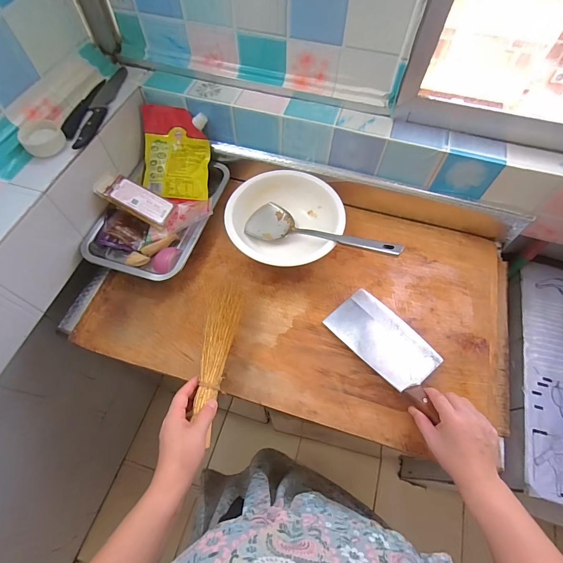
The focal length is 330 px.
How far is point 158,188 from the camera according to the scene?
2.273ft

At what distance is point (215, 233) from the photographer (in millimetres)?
675

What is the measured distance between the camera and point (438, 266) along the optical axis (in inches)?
25.34

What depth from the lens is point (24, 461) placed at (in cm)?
74.7

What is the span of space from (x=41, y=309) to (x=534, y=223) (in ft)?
3.049

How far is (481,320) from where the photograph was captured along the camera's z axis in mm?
596

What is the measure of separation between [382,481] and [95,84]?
4.531 ft

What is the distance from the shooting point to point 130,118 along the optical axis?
2.136 feet

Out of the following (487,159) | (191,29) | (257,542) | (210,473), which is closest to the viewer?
(257,542)

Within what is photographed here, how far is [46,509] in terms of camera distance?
85.3 centimetres

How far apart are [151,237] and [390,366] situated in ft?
1.645

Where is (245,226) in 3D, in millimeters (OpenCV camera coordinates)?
(-73, -111, 662)

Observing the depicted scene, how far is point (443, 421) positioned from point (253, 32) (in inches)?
27.88

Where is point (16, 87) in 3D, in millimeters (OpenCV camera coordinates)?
(-443, -325, 550)

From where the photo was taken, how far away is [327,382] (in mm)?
550

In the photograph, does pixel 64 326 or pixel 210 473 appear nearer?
pixel 64 326

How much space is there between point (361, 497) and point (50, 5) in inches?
58.64

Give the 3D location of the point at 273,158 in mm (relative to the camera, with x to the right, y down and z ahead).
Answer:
(-17, -255, 685)

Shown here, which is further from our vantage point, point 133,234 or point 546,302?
point 546,302

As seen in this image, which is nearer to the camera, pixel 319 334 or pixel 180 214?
pixel 319 334

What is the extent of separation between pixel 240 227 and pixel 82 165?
29.1 cm

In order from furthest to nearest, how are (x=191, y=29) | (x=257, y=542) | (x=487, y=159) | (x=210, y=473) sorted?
(x=210, y=473) > (x=191, y=29) > (x=487, y=159) > (x=257, y=542)

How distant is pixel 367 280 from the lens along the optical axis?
2.068 ft
